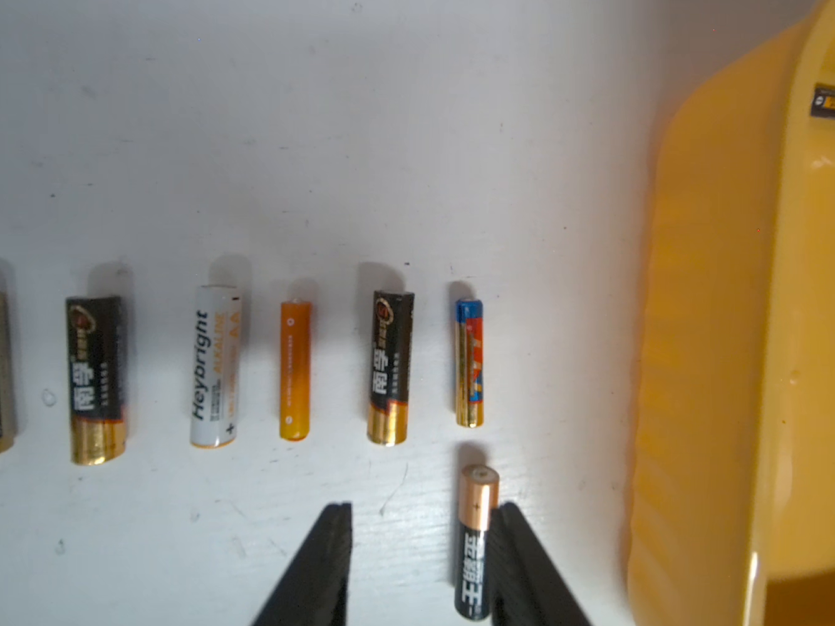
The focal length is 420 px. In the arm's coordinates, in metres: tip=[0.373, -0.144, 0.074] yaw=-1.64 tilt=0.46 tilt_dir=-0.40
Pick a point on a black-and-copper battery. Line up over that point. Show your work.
Black-and-copper battery: pixel (475, 540)
Where the gripper would land: (402, 435)
Offset right in the image ≈ 0.026 m
Offset up in the image ≈ -0.037 m
Image right, in the arm's axes = (cos(yaw), sin(yaw)) = (cos(-1.64), sin(-1.64)) = (-0.069, -0.998)
Image up, in the arm's axes = (-sin(yaw), cos(yaw)) = (0.998, -0.069)
Move = offset right × image right + offset up × image up = 0.026 × (-0.069, -0.998) + (-0.037) × (0.998, -0.069) = (-0.039, -0.023) m
New position = tip + move = (0.373, -0.144) + (-0.039, -0.023) = (0.334, -0.167) m
Distance to move = √((-0.039)² + (-0.023)²) = 0.045 m
Lined up already (within 0.02 m)? 0.045 ≥ 0.02, so no
